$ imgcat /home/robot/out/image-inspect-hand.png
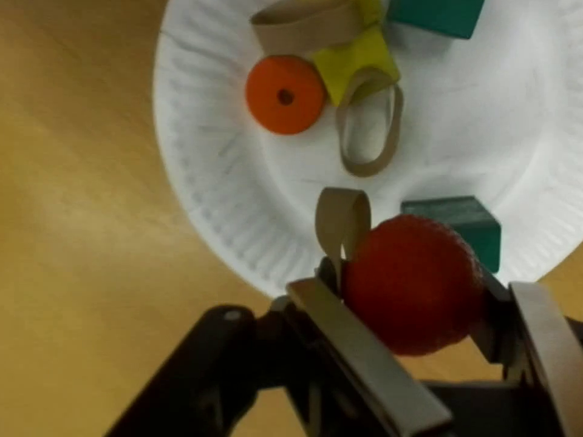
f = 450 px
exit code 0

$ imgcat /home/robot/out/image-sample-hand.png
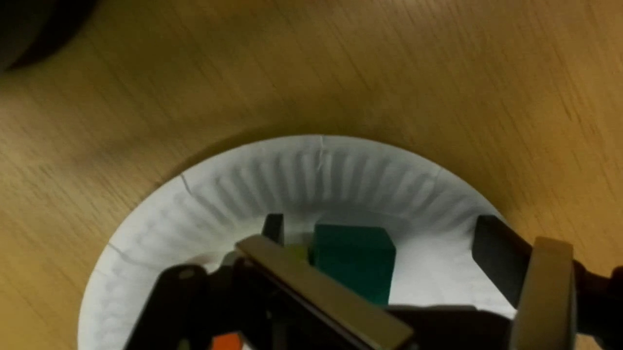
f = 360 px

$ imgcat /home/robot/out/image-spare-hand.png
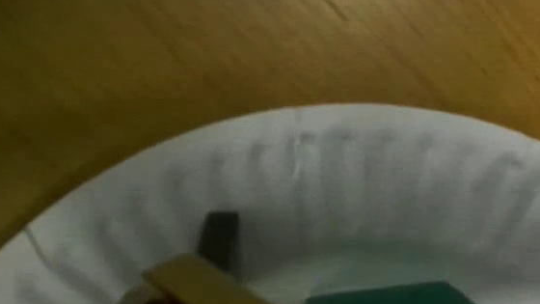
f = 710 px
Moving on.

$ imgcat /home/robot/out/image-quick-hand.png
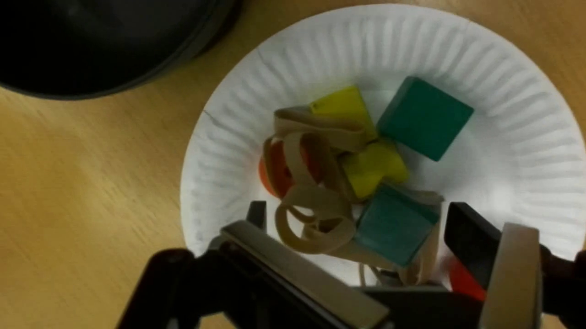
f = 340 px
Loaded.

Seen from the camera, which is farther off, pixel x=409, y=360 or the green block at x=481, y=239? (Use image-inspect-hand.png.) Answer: pixel x=409, y=360
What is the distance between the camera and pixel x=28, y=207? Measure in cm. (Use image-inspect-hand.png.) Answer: 26
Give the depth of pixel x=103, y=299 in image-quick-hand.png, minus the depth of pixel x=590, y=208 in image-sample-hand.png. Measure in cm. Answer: 7
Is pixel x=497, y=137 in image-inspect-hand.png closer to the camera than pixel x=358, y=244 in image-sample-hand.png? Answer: No
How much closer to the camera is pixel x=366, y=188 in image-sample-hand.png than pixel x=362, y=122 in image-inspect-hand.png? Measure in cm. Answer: 6
